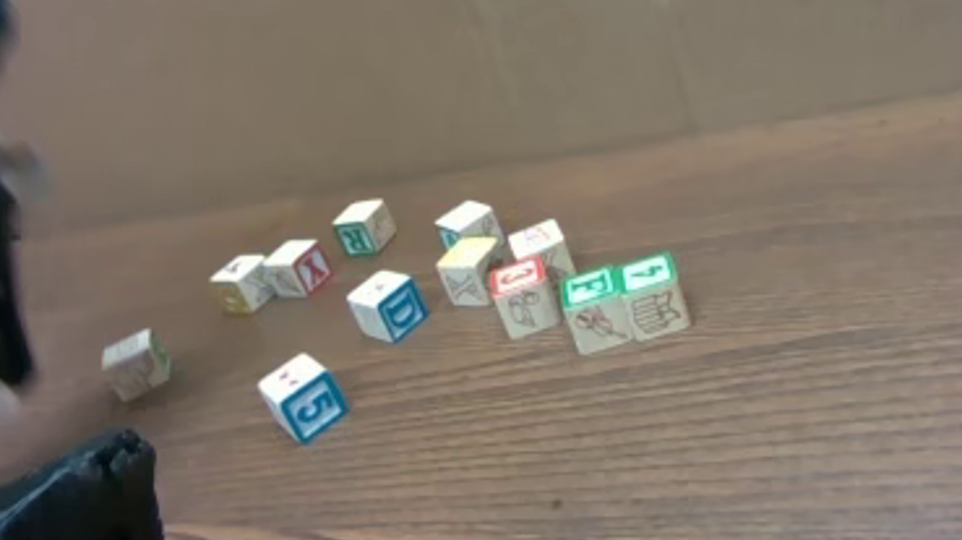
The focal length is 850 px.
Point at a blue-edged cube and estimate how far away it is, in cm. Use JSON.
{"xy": [301, 392], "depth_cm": 44.0}
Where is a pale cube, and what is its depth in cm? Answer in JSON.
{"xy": [520, 288], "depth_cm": 46.4}
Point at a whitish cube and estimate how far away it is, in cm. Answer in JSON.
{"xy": [131, 358], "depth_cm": 53.2}
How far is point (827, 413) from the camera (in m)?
0.353
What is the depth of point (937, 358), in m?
0.361
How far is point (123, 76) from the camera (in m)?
0.822
